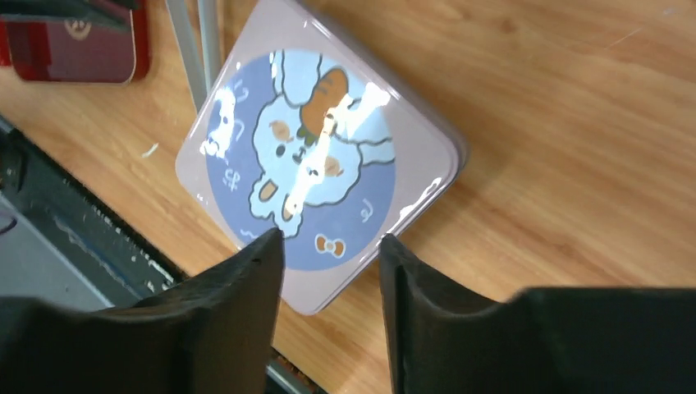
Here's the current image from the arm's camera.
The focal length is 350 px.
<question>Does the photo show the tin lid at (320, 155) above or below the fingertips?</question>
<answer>above</answer>
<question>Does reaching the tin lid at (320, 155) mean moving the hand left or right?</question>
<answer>left</answer>
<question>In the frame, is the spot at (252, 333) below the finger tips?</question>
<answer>yes</answer>
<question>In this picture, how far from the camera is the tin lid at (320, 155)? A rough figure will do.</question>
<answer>248 mm</answer>
